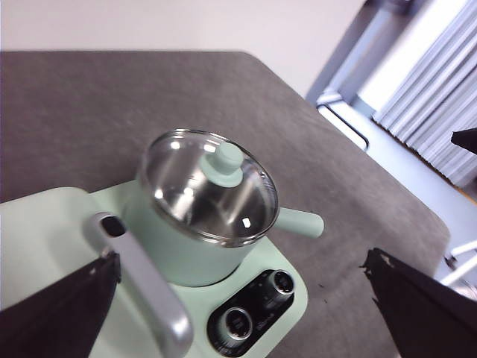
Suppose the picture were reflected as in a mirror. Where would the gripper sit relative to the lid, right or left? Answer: left
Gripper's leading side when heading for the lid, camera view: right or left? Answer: left
